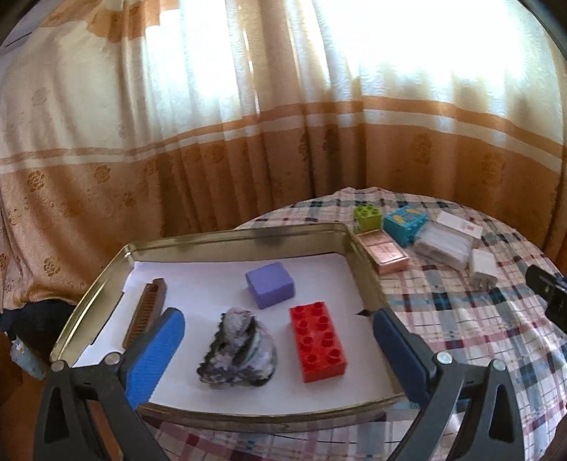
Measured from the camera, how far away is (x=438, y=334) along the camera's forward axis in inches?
6.18

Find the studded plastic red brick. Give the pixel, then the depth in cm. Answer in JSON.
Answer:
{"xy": [318, 342], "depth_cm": 15.0}

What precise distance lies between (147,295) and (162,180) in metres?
0.997

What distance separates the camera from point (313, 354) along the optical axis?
138 millimetres

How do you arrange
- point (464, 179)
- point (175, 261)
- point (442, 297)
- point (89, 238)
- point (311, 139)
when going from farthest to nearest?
1. point (89, 238)
2. point (311, 139)
3. point (464, 179)
4. point (175, 261)
5. point (442, 297)

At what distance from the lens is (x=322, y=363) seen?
13.5 cm

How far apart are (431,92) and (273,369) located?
0.526m

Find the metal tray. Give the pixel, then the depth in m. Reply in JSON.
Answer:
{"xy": [97, 287], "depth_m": 0.187}

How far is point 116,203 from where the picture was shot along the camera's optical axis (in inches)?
31.48

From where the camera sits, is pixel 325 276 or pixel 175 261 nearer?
pixel 325 276

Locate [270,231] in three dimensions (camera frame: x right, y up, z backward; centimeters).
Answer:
(-1.5, -0.1, -25.9)

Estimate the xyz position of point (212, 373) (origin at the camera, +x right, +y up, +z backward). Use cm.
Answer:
(-4.6, -9.3, -12.3)

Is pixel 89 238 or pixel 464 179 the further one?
pixel 89 238

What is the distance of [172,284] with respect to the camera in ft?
0.803

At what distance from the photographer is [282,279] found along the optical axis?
215mm

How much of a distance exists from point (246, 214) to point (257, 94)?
43.2cm

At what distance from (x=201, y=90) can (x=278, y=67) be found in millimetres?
369

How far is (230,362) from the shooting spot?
127 millimetres

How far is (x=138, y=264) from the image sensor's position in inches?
10.53
